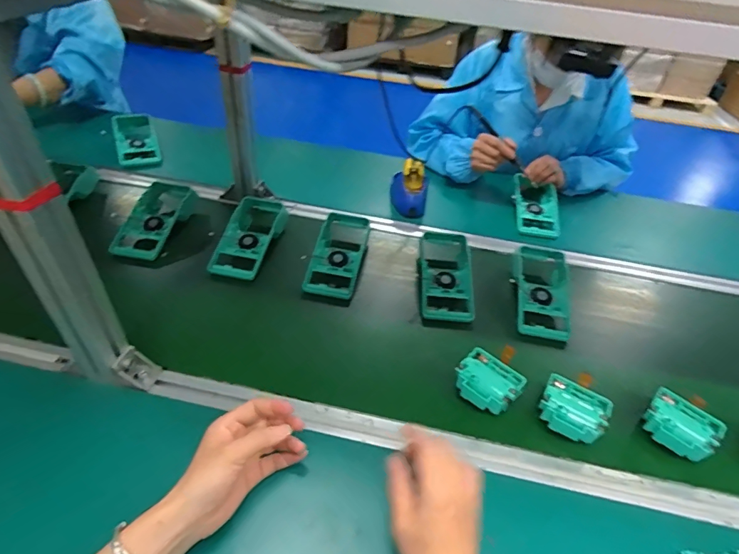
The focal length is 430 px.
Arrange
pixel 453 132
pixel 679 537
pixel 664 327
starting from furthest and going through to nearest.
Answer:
pixel 664 327
pixel 453 132
pixel 679 537

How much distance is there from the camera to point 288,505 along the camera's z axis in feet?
1.462

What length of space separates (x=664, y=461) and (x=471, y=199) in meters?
0.658

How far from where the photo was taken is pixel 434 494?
39.1 cm

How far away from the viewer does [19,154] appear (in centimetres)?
65.8

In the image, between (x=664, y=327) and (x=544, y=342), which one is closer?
(x=544, y=342)

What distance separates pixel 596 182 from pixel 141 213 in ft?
3.228

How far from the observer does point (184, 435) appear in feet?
1.743

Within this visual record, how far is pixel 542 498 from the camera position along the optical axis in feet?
1.607

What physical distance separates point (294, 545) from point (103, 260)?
56.7 centimetres

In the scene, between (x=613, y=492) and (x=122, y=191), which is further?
(x=122, y=191)

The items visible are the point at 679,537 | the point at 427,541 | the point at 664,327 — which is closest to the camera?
the point at 427,541

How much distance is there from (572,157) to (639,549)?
0.867m

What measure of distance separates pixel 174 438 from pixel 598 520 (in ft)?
1.620

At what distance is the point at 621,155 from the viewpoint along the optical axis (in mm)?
1058

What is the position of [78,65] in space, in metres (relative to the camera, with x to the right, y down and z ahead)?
(-0.706, -0.515, 1.055)

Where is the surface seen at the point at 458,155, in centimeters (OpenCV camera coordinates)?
(20.6, -28.1, 100.5)

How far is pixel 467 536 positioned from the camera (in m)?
0.389

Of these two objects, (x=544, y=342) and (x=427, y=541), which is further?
(x=544, y=342)

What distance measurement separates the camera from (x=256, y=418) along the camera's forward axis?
0.463 m

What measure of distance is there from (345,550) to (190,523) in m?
0.146

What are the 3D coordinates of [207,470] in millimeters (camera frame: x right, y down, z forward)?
(-145, 173, 389)

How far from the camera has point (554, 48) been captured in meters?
0.831
